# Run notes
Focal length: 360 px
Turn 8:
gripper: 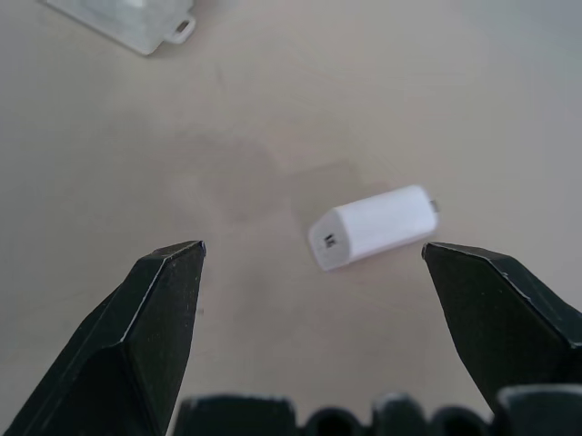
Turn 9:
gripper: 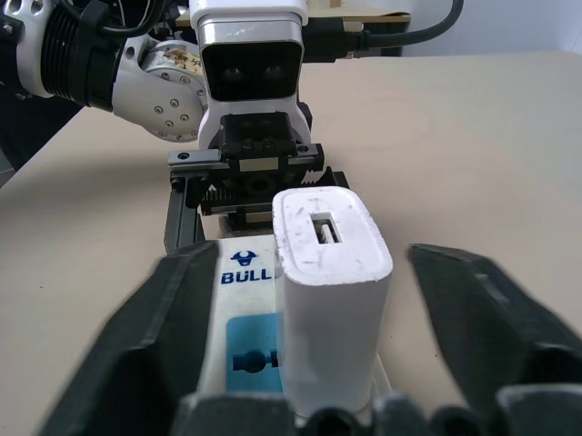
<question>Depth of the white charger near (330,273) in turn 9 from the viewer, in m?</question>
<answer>about 0.083 meters</answer>
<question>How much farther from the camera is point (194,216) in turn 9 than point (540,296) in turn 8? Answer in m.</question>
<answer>0.108 meters</answer>
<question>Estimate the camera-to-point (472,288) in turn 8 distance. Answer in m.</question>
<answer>about 0.079 meters</answer>
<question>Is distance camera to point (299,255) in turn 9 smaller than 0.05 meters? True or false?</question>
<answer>false</answer>
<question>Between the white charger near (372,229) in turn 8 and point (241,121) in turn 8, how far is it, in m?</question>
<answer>about 0.088 meters</answer>
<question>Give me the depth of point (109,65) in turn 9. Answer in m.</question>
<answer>about 0.222 meters</answer>
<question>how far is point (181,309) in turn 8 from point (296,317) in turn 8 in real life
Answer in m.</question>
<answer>about 0.080 meters</answer>
